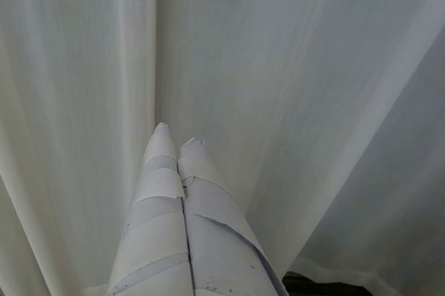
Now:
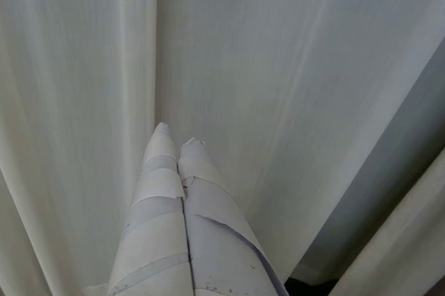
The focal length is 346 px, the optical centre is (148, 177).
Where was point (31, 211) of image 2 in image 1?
[30, 211]
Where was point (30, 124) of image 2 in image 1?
[29, 124]
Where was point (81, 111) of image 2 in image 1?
[79, 111]
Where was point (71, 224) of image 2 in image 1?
[70, 224]
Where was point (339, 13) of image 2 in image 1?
[335, 12]
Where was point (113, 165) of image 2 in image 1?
[112, 165]
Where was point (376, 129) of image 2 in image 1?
[373, 127]
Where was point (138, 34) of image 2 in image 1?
[135, 34]
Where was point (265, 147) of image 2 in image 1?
[263, 146]
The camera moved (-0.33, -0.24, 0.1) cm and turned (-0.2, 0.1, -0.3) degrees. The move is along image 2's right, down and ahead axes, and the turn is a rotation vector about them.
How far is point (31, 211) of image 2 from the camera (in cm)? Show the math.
Match in image 1: (30, 211)
Lens distortion: small
Corrected for the turn = (30, 211) rotated by (0.2, -0.1, 0.3) degrees = (29, 209)
Disparity in x = 29 − 31 = -2 px, too small to triangulate
Depth ≈ 66.6 cm
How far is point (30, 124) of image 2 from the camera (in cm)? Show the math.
Match in image 1: (29, 124)
Lens distortion: small
Corrected for the turn = (29, 124) rotated by (0.2, -0.1, 0.3) degrees = (29, 122)
Disparity in y = 122 − 124 = -2 px, too small to triangulate
Depth ≈ 59.1 cm
